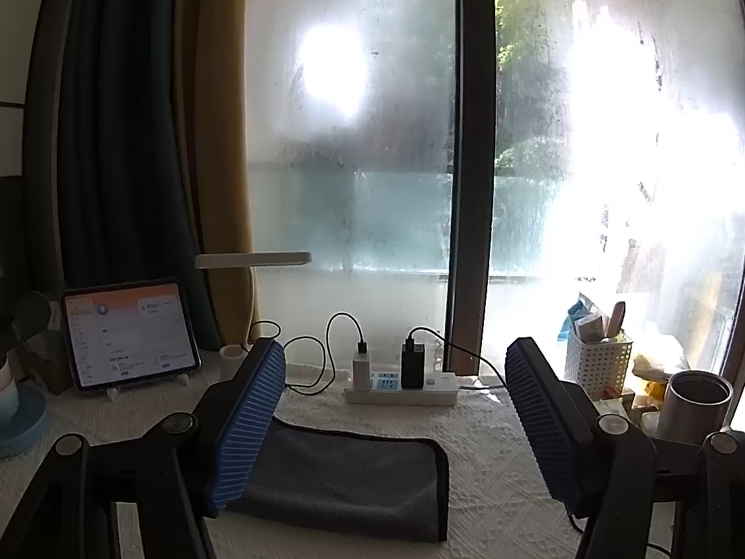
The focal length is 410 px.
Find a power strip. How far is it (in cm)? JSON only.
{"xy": [439, 387], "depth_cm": 64.4}
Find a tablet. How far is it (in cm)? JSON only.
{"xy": [127, 334], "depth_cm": 58.8}
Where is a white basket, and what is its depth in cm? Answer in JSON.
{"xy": [597, 367], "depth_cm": 58.7}
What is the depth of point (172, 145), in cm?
61.1
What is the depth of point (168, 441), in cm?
6.8
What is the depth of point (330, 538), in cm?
34.4
